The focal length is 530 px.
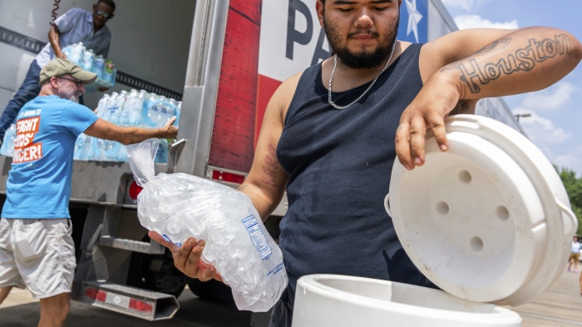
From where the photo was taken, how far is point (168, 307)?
319 cm

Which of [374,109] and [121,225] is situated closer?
[374,109]

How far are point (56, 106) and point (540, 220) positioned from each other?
3247 mm

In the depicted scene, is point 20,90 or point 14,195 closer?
point 14,195

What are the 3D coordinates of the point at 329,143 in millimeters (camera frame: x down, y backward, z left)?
(-59, -1552, -114)

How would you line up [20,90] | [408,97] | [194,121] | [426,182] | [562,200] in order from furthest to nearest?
[20,90]
[194,121]
[408,97]
[426,182]
[562,200]

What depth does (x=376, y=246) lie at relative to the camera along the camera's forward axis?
148 cm

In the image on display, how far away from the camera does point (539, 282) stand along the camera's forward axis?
3.44 ft

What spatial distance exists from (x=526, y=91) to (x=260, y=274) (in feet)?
2.69

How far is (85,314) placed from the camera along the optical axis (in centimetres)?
482

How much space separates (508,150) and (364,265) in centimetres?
59

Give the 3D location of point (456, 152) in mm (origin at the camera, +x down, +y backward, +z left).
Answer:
(-22, -1062, -334)

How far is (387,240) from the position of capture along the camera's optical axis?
1481 mm

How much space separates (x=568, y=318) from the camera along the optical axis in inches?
303

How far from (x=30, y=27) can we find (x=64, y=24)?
315 mm

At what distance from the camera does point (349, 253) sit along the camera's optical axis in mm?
1480

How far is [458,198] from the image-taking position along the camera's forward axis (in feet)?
3.86

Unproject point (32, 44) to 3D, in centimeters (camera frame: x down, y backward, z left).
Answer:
(-113, -502, 245)

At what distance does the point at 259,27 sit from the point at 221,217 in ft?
7.03

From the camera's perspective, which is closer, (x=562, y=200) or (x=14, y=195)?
(x=562, y=200)

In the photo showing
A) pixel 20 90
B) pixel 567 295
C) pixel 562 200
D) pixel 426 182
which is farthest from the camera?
pixel 567 295

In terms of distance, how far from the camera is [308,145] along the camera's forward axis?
1.61 m

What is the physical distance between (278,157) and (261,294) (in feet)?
1.53
